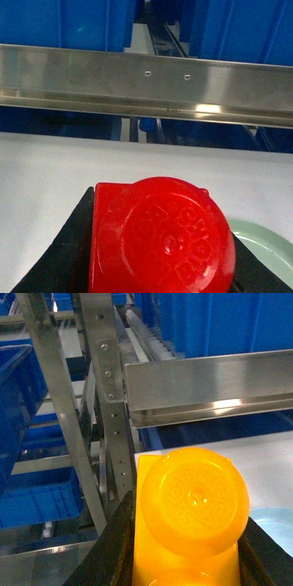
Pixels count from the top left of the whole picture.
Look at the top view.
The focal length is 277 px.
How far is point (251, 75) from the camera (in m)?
0.389
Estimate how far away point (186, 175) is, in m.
0.454
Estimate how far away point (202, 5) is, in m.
0.376
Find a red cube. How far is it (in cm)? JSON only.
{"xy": [161, 241], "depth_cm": 6.2}
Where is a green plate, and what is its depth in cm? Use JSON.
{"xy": [280, 259], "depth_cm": 34.8}
